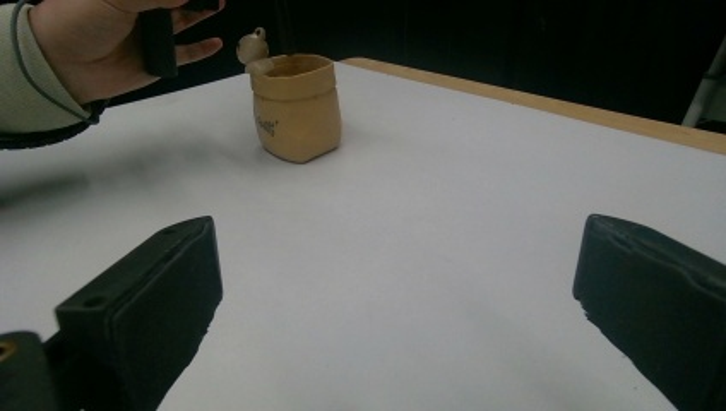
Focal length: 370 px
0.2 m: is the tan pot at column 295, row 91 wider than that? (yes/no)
No.
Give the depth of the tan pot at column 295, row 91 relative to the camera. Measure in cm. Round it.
30
